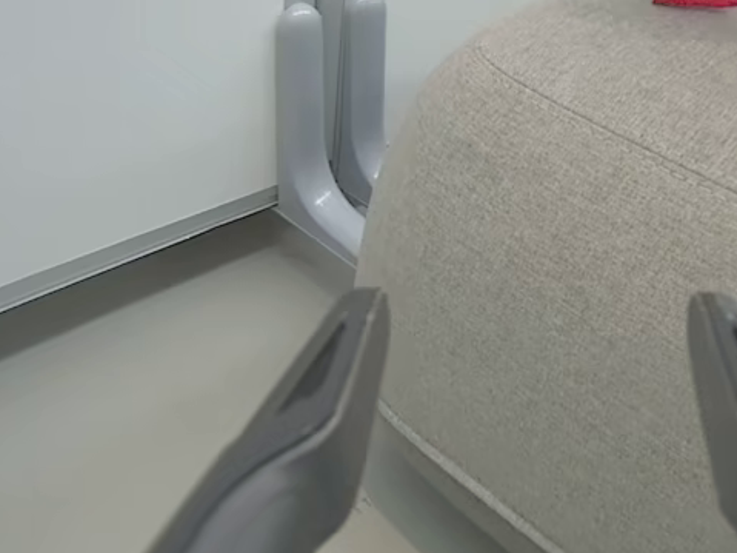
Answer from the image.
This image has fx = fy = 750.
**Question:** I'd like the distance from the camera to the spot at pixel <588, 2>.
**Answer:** 391mm

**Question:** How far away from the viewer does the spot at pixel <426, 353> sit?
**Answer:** 411mm

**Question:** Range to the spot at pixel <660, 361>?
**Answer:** 301mm

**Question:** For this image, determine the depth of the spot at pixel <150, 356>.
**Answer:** 659mm

